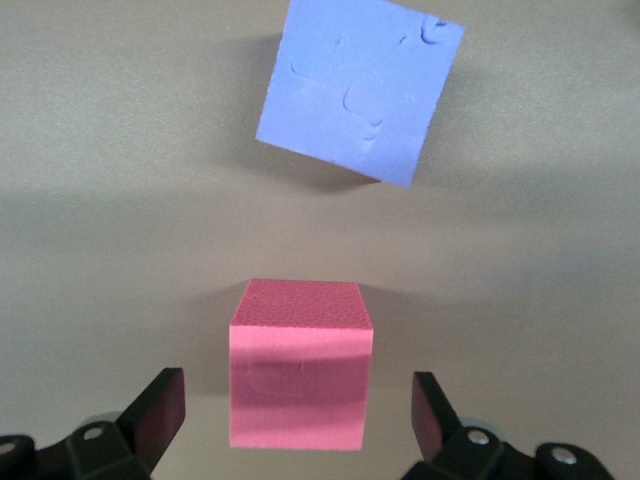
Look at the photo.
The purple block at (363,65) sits 5.2 in from the gripper's fingertips.
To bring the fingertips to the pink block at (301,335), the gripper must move 0.1 in right, 1.0 in up and 0.2 in back.
